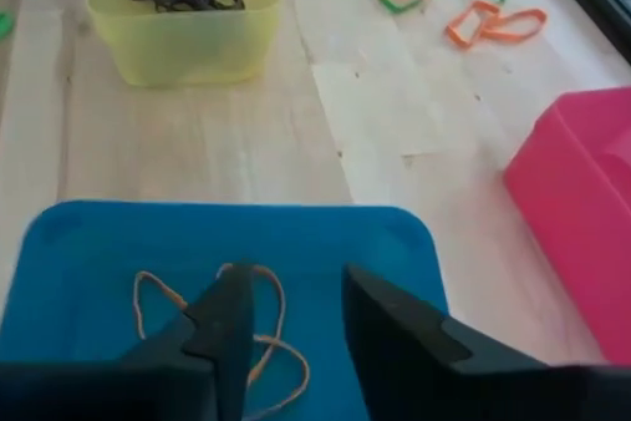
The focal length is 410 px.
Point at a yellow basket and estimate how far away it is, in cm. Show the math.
Location: (199, 47)
Edge pixels: (98, 33), (274, 33)
Size in the image = 274 - 98 = 176 px
Real size ≈ 11.9 cm
Distance from the camera = focal length × real size / size in the image = 410 × 11.9 / 176 = 27.7 cm
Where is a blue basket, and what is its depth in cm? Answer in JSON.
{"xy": [93, 242], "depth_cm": 20.4}
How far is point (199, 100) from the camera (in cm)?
30.7
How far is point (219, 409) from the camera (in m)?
0.062
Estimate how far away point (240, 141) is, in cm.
29.1
